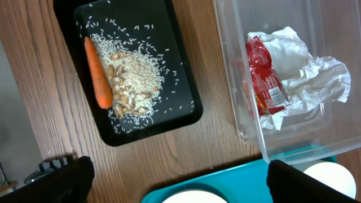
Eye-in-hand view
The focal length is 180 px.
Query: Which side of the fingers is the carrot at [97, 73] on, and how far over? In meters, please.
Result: left by 0.15 m
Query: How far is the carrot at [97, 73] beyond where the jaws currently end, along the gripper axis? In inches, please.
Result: approx. 9 in
